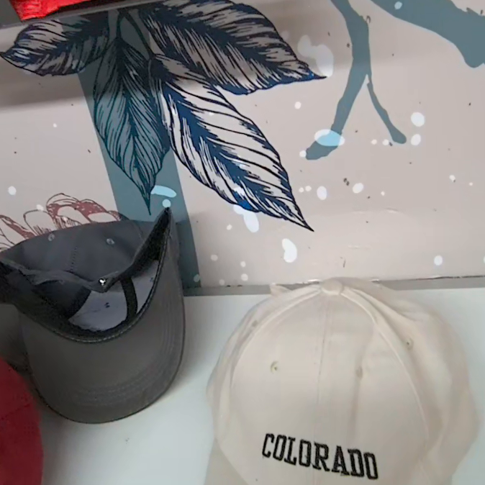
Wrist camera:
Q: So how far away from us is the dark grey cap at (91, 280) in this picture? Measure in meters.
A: Approximately 0.536 m.
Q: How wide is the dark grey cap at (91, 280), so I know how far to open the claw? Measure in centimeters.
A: Approximately 16.5 cm.
